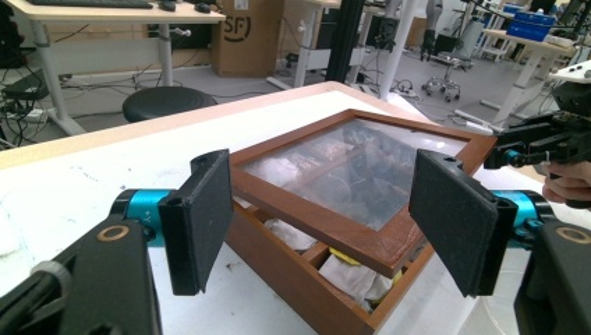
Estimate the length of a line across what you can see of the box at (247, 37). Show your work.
Physical span ~ 57.1 cm
Opposite edges: (212, 36), (277, 39)
Span in pixels = sqrt((277 - 212)**2 + (39 - 36)**2) = 65 px
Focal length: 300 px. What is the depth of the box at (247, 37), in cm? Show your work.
Distance from the camera = focal length * physical span / span in pixels = 300 * 57.1 / 65 = 263.5 cm
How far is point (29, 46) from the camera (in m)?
2.21
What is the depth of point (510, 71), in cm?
487.8
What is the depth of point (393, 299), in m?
0.20
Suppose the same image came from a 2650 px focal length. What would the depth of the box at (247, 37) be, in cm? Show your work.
Distance from the camera = focal length * physical span / span in pixels = 2650 * 57.1 / 65 = 2327.9 cm
